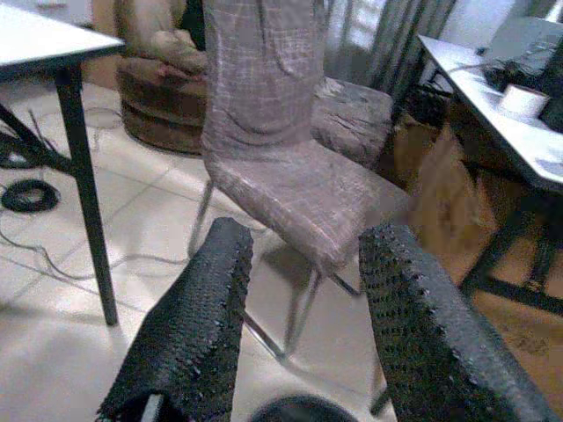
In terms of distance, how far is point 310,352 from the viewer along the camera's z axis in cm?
96.4

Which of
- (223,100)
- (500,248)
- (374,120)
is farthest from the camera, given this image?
(374,120)

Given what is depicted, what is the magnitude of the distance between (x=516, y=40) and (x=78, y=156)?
1191 millimetres

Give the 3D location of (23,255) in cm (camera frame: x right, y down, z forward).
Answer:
(-74.0, 14.3, 102.1)

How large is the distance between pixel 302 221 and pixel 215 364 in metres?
0.679

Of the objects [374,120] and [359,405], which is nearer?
[359,405]

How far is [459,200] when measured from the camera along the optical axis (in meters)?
0.833

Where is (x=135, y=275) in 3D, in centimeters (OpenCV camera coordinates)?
(-42.6, 20.5, 104.2)

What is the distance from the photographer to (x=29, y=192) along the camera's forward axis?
121.2 centimetres

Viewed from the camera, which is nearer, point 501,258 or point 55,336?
point 501,258

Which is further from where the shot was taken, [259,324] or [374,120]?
[374,120]

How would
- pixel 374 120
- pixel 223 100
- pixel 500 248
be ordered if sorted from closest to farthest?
pixel 500 248, pixel 223 100, pixel 374 120

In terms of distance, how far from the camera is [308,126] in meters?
1.059

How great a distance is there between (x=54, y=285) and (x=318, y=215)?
749mm

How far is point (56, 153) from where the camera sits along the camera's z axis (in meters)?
0.669

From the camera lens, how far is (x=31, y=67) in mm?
440

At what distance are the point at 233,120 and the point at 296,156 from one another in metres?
0.202

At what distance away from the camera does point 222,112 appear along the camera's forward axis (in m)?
0.840

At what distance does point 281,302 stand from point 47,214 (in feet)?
2.671

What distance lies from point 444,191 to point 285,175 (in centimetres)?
44.2

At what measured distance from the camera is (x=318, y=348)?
0.979 m

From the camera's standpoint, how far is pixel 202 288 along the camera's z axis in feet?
0.222

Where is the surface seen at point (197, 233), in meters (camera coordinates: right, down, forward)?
(-0.252, 0.083, 1.067)
